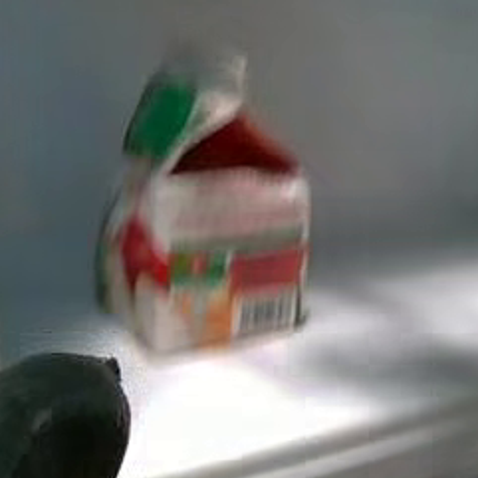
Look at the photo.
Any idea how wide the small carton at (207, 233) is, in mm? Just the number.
81

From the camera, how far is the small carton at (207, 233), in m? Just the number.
0.321

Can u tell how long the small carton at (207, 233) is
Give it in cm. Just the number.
12.0

